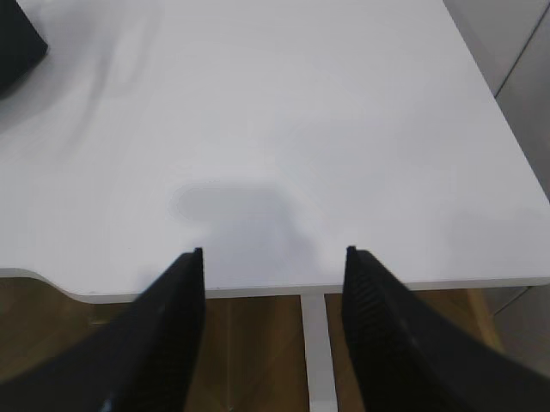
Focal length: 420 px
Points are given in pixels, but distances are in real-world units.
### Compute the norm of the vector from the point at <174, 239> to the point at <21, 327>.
Around 97.5 cm, point to point.

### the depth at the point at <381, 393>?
9.1 cm.

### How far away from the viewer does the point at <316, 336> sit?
Roughly 110.9 cm.

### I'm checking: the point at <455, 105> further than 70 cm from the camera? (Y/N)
N

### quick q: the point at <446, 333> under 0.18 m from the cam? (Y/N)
Y

